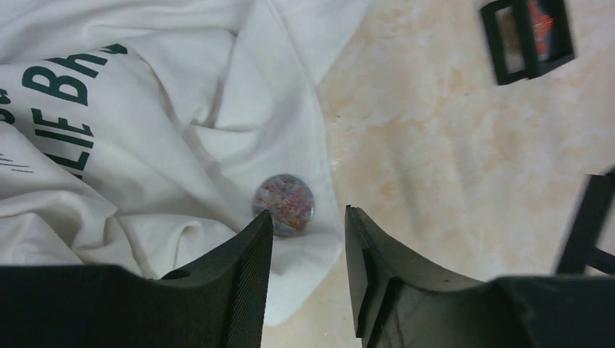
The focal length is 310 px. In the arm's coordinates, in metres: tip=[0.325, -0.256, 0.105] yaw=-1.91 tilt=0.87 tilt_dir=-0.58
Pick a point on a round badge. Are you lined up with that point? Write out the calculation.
Round badge: at (285, 197)
Going straight down, the gripper lands at: (281, 197)
Gap right in the image ≈ 0.002 m
Gap up in the image ≈ 0.001 m
Image right, in the arm's axes = (cos(yaw), sin(yaw)) = (cos(-1.91), sin(-1.91)) = (-0.333, -0.943)
Image up, in the arm's axes = (-sin(yaw), cos(yaw)) = (0.943, -0.333)
Move = gap right × image right + gap up × image up = 0.002 × (-0.333, -0.943) + 0.001 × (0.943, -0.333) = (0.000, -0.002) m
Goal = tip + move = (0.325, -0.256) + (0.000, -0.002) = (0.325, -0.258) m
Distance to move = √(0.000² + (-0.002)²) = 0.002 m
Lined up (within 0.02 m)? 0.002 < 0.02, so yes
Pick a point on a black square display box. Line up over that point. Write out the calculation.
Black square display box: at (530, 56)
Going straight down, the gripper lands at: (281, 197)
Gap right in the image ≈ 0.194 m
Gap up in the image ≈ 0.112 m
Image right, in the arm's axes = (cos(yaw), sin(yaw)) = (cos(-1.91), sin(-1.91)) = (-0.333, -0.943)
Image up, in the arm's axes = (-sin(yaw), cos(yaw)) = (0.943, -0.333)
Move = gap right × image right + gap up × image up = 0.194 × (-0.333, -0.943) + 0.112 × (0.943, -0.333) = (0.041, -0.220) m
Goal = tip + move = (0.325, -0.256) + (0.041, -0.220) = (0.366, -0.476) m
Distance to move = √(0.041² + (-0.220)²) = 0.224 m
Lined up to begin with (within 0.02 m)? 0.224 ≥ 0.02, so no
